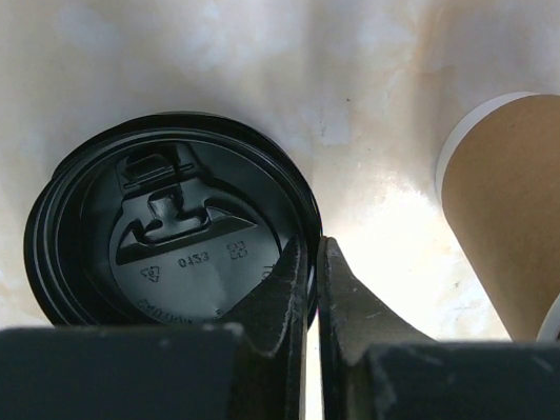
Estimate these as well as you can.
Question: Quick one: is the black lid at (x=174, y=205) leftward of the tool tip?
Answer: yes

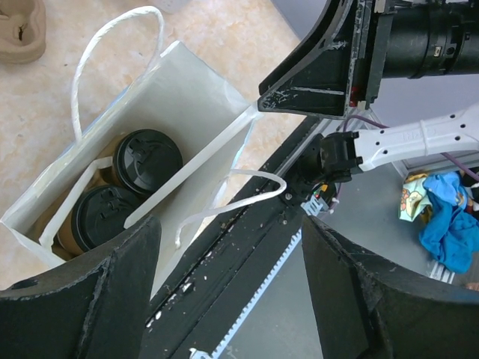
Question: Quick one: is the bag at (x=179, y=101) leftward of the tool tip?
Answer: yes

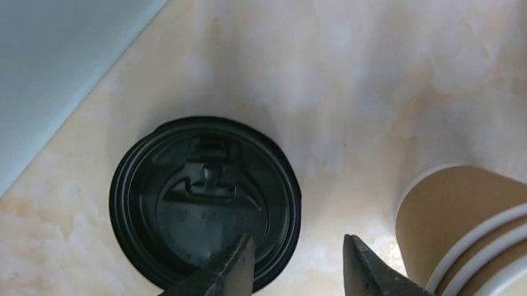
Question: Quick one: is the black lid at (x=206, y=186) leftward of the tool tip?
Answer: yes

